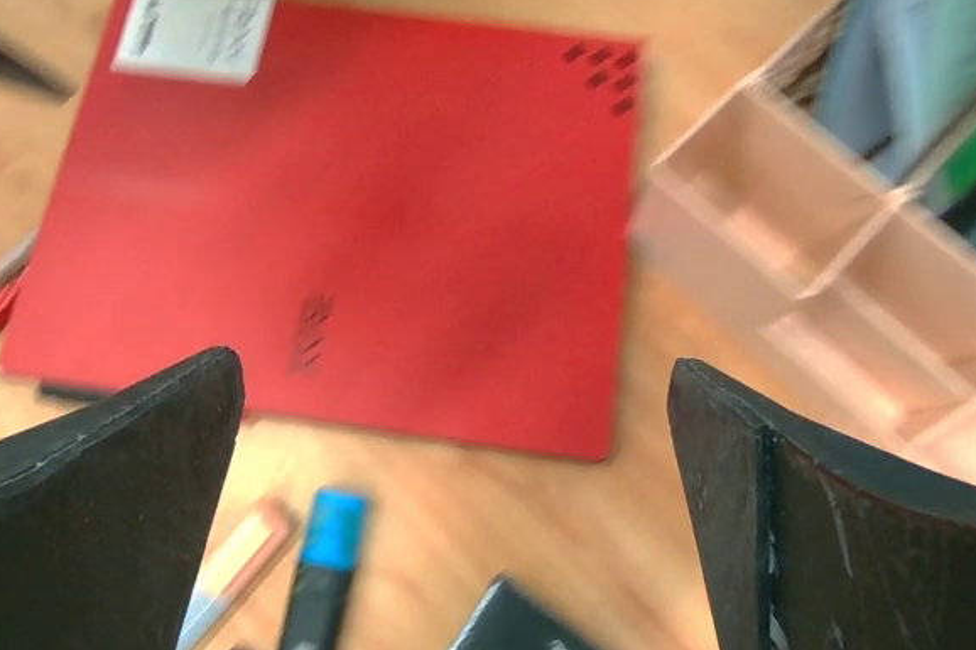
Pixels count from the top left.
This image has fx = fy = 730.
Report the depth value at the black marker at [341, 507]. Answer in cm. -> 33.9cm
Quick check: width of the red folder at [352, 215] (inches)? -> 11.9in
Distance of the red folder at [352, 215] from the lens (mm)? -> 378mm
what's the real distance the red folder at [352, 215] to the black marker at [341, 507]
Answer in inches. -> 5.7in
